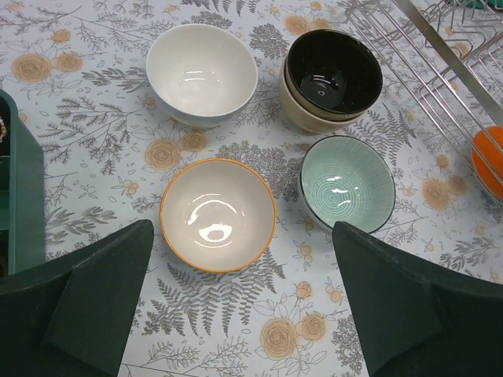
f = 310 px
fingertip-to-cream bowl at (306, 121) distance: 0.233 m
lens-to-dark brown bowl at (334, 75) distance: 0.383 m
the dish rack at (460, 62) depth (from camera): 0.342 m
the white bowl at (201, 71) left/right from fingers: Left by 0.052 m
the white bowl at (201, 71) forward offset from the fingertips along the tool axis: 0.260 m
the dish rack at (460, 62) left-right offset from the fingertips: Right by 0.241 m
